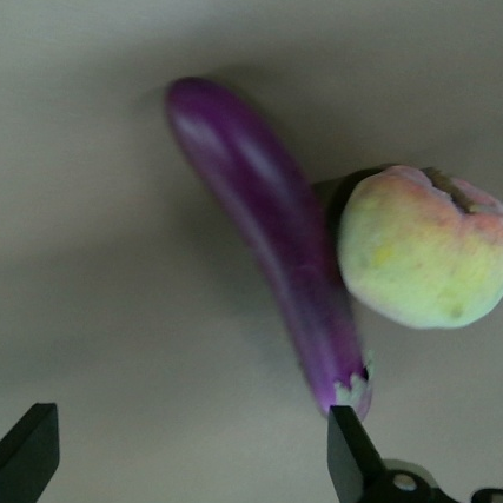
If the peach had been mistakenly moved to exactly where the eggplant is, which way would it need to go back in the image, left or right? right
If you edit the photo so the peach and the eggplant trade places, would the peach then be on the left or right of the eggplant? left
